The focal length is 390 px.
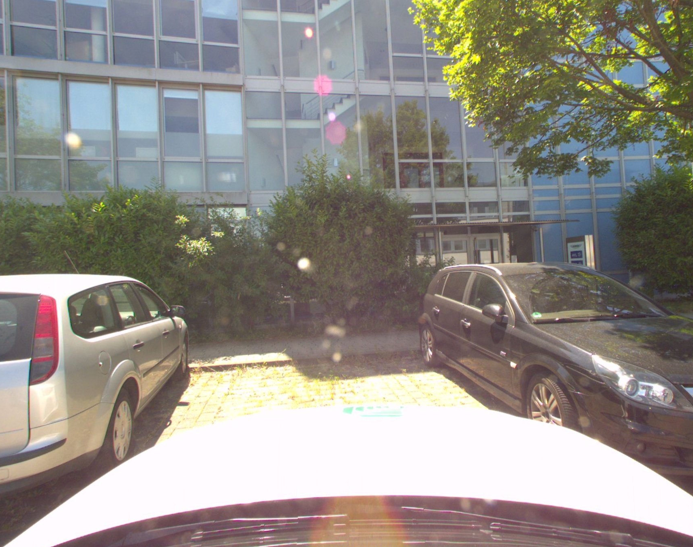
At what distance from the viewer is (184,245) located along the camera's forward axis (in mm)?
7923

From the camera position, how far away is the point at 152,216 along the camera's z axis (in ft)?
25.4

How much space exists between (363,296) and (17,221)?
705 cm

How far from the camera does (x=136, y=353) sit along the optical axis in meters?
3.42

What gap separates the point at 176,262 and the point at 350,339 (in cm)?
361

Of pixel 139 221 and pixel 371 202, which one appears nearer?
pixel 139 221

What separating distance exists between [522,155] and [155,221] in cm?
694

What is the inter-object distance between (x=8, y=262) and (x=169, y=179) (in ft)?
15.7

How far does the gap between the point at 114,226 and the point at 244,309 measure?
285 cm

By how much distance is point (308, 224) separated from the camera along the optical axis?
26.9 feet

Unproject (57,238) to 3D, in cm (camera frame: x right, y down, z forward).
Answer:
(-525, -65, 750)

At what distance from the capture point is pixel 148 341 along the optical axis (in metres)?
3.74

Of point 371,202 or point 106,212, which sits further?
point 371,202

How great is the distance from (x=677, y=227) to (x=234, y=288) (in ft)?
37.0

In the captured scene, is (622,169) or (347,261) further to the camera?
(622,169)

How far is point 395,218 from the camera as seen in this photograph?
9.27 meters

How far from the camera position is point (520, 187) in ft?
43.9

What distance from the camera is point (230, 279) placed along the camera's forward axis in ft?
26.6

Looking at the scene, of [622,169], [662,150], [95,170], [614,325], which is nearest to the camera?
[614,325]

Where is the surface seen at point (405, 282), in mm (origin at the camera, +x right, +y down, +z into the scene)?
(1415, 196, 9074)

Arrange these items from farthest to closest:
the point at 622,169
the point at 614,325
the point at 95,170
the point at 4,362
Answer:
the point at 622,169 > the point at 95,170 > the point at 614,325 > the point at 4,362

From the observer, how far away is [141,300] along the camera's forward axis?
413 cm

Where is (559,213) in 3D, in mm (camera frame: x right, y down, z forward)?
(7620, -2129, 13499)
